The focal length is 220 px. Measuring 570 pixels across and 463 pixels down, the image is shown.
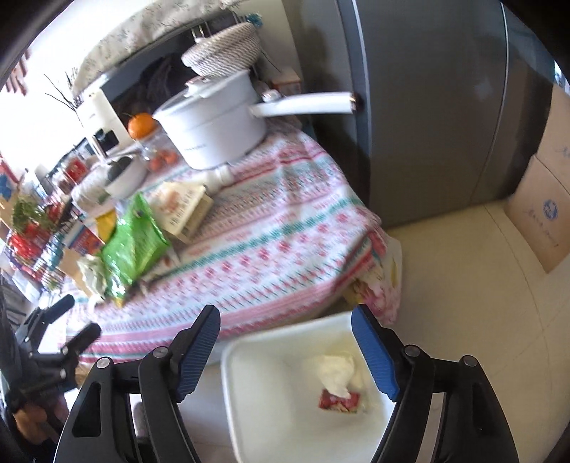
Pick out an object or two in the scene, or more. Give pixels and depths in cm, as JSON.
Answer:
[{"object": "red wrapper", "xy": [337, 400], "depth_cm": 34.6}]

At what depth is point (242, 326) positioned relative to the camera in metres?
0.254

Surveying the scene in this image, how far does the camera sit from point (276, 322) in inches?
10.13

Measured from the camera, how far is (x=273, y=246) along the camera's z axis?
0.957 feet

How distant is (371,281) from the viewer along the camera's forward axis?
307mm

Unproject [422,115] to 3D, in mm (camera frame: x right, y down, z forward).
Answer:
(254, -253, 294)

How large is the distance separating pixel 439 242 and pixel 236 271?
0.592 m

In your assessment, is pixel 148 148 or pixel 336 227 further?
pixel 148 148

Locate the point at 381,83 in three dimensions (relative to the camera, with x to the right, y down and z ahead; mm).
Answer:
(152, -267, 251)

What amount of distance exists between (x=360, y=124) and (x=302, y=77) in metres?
0.528

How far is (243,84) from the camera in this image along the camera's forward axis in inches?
13.29

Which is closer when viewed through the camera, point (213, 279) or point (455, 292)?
point (213, 279)

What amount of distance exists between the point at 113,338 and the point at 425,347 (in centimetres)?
66.1

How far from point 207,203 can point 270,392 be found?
35.8 cm

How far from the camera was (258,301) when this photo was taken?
254mm

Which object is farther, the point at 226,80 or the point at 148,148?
the point at 148,148

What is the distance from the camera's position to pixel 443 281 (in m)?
0.484

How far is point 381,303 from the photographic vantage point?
334 millimetres
